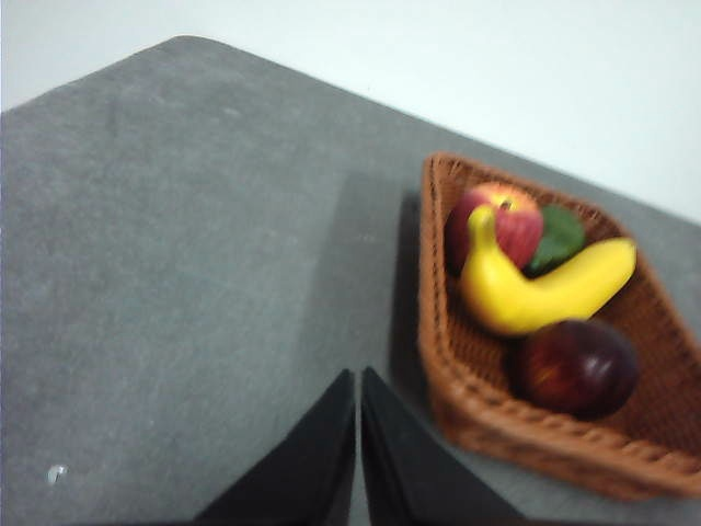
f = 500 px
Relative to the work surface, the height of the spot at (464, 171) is 56 millimetres.
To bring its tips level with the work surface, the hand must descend 122 millimetres.
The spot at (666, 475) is 58 millimetres above the work surface.
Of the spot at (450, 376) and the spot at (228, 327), the spot at (450, 376) is higher.
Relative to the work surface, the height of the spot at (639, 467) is 57 millimetres.
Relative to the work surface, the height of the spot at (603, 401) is 44 millimetres.
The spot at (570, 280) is 53 millimetres above the work surface.
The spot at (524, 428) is 56 millimetres above the work surface.
